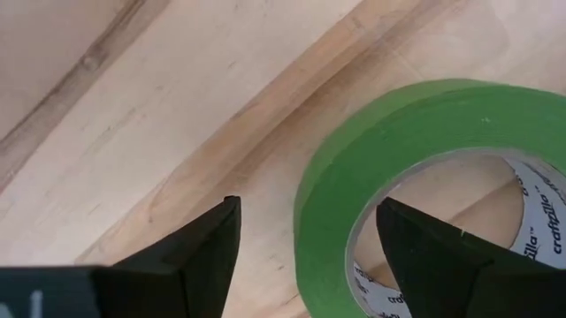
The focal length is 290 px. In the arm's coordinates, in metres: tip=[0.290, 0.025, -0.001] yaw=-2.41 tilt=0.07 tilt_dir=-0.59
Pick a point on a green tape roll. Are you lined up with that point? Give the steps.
Green tape roll: pixel (437, 117)
Where the gripper would land: (311, 211)
Error right in the image: about 0.034 m
Error up in the image: about 0.038 m
Image right, in the arm's axes = (cos(yaw), sin(yaw)) = (cos(-2.41), sin(-2.41)) = (-0.744, -0.668)
Image up, in the arm's axes = (-sin(yaw), cos(yaw)) = (0.668, -0.744)
Move = error right * image right + error up * image up = 0.034 * (-0.744, -0.668) + 0.038 * (0.668, -0.744) = (0.000, -0.051) m
Goal = tip + move = (0.290, 0.025) + (0.000, -0.051) = (0.290, -0.026) m
Distance to move = sqrt(0.000^2 + (-0.051)^2) = 0.051 m
Lined up (within 0.02 m)? 0.051 >= 0.02, so no
